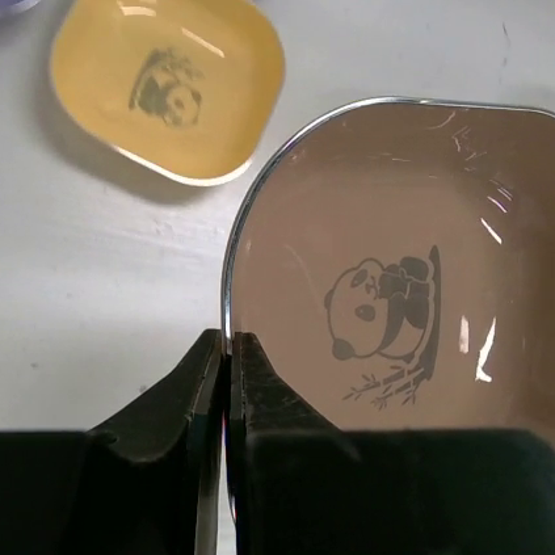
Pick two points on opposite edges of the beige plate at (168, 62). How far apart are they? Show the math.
Actual size: about 14.1 cm
Edges: (71, 12), (268, 117)
Size in the image = sqrt((268 - 71)^2 + (117 - 12)^2) = 223 px
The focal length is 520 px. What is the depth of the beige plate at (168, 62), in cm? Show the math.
Depth = focal length * actual size / size in the image = 520 * 14.1 / 223 = 32.9 cm
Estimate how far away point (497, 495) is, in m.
0.031
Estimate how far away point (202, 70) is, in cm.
36.8
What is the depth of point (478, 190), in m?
0.178
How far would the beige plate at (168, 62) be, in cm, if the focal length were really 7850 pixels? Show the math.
Depth = focal length * actual size / size in the image = 7850 * 14.1 / 223 = 496.3 cm
